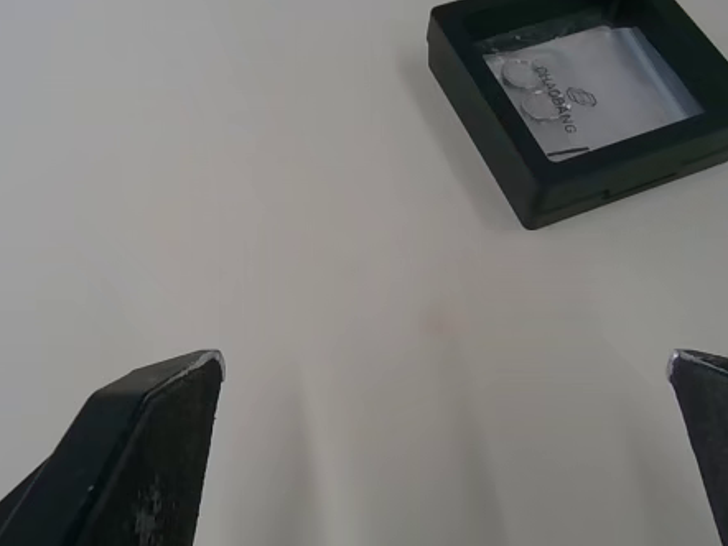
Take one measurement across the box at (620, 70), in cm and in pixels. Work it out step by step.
Actual span ~ 7.3 cm
Edges: (465, 125), (707, 40)
Span in the image = sqrt((707 - 465)**2 + (125 - 40)**2) = 256 px
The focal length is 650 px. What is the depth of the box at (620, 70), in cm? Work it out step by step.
Distance from the camera = focal length * actual span / span in the image = 650 * 7.3 / 256 = 18.5 cm
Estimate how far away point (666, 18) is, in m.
0.19
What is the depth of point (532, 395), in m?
0.16
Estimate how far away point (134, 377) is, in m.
0.08
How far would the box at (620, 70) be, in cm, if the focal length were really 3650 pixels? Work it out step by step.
Distance from the camera = focal length * actual span / span in the image = 3650 * 7.3 / 256 = 104.1 cm
